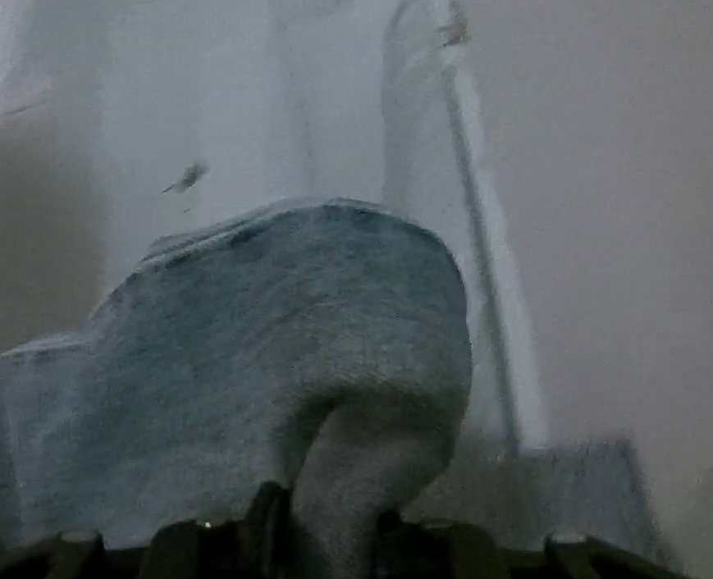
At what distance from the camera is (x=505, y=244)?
0.521 m

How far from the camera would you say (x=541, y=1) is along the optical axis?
1.069 feet

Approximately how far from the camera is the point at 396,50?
47.0 cm

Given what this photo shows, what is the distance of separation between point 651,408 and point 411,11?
0.350m

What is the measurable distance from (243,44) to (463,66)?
179mm

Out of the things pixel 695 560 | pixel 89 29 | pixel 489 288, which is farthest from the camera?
pixel 489 288

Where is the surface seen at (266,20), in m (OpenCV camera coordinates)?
(-0.070, -0.218, 0.456)

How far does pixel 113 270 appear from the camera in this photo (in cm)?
48.8

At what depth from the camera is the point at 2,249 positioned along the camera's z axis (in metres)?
0.467

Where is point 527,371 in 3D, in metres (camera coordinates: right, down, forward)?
(0.158, 0.074, 0.543)

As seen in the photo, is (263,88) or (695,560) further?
(263,88)

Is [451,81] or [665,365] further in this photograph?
[451,81]

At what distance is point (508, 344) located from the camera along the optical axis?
548 mm

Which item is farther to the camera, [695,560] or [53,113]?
[53,113]

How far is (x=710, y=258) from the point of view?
243 mm

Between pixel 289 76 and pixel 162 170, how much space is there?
0.128 meters

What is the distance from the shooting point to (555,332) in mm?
465

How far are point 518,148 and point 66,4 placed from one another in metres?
0.384

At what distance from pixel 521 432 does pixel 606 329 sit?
200 millimetres

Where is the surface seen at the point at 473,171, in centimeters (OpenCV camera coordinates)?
(9.8, -10.0, 50.4)

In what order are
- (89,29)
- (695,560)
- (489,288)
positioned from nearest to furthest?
(695,560)
(89,29)
(489,288)

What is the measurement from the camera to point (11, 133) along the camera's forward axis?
447mm

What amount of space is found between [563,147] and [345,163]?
188 mm
